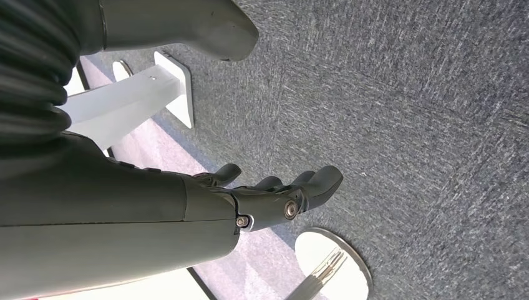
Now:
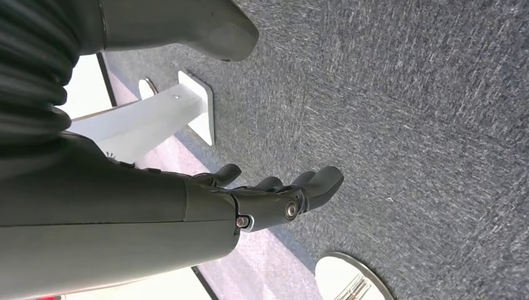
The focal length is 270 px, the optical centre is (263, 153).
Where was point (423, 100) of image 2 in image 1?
[393, 77]
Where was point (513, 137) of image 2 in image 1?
[471, 110]
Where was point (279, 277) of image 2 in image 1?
[261, 255]
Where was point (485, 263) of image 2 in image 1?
[447, 228]
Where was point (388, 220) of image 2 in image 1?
[362, 194]
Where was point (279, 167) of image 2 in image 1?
[259, 148]
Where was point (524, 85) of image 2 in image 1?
[482, 60]
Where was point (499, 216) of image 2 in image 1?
[459, 184]
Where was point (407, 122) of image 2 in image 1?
[378, 98]
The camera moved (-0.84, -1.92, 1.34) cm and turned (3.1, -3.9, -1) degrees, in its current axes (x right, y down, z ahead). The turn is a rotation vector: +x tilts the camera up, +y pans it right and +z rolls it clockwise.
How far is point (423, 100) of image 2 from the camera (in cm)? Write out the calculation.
In image 1: (393, 77)
Lens distortion: small
With the camera's turn undone = (393, 77) rotated by (-3.1, 3.9, 1) degrees = (416, 93)
Parallax in x = 416 - 423 = -7 px, too small to triangulate
Depth ~ 54.8 cm
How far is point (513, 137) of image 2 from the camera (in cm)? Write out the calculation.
In image 1: (471, 110)
Lens distortion: small
With the camera's turn undone = (471, 110) rotated by (-3.1, 3.9, 1) degrees = (501, 127)
Parallax in x = 501 - 513 = -12 px
Pixels from centre = 501 - 263 = 238 px
Depth = (focal length * move right - pixels from centre * move ahead) / parallax = (270 * (-0.84) - 238 * 1.34) / (-12) = (-226.8 - 318.92) / (-12) = -545.72 / (-12) = 45.5 cm
